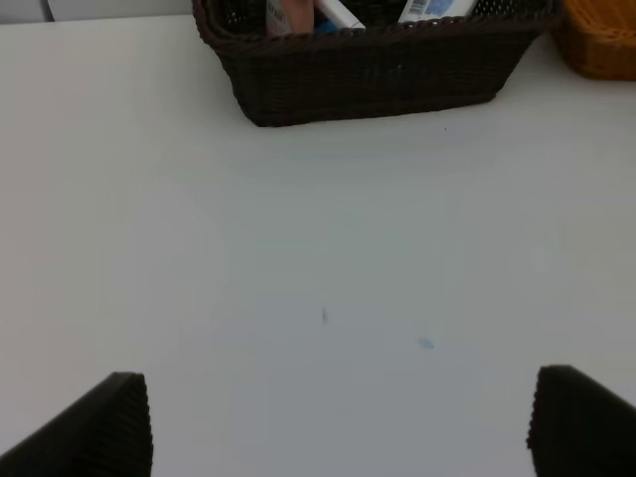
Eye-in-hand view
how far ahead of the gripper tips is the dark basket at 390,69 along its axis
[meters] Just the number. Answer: 0.374
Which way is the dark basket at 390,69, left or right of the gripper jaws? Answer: right
